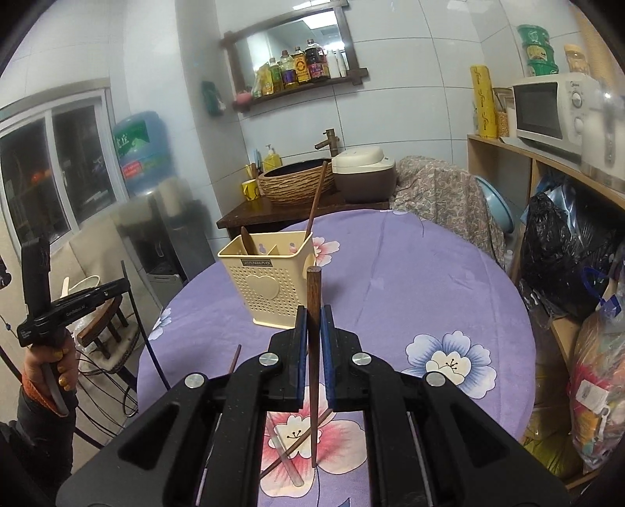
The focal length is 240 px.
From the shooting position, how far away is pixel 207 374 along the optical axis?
333 mm

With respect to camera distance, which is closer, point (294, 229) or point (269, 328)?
point (269, 328)

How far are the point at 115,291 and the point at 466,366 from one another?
1.528ft

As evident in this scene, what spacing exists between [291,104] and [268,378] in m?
1.372

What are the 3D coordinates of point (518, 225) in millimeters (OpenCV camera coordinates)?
(991, -126, 841)

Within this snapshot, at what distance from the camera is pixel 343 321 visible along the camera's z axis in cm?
38.9

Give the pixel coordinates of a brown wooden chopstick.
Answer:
(313, 289)

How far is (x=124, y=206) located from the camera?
911mm

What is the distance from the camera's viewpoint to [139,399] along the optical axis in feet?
0.925

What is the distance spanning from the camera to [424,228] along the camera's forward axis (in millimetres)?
576

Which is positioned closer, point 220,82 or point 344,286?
point 344,286

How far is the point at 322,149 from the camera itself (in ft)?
4.045

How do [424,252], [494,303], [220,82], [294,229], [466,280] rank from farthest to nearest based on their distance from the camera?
1. [220,82]
2. [294,229]
3. [424,252]
4. [466,280]
5. [494,303]

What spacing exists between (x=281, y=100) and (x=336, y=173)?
0.679 metres

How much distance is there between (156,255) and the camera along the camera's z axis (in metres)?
1.042

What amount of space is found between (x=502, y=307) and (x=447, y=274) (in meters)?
0.133

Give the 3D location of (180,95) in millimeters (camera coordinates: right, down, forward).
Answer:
(-633, -749, 839)

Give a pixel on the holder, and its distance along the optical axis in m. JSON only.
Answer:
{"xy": [270, 289], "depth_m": 0.354}

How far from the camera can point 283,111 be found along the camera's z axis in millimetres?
1172
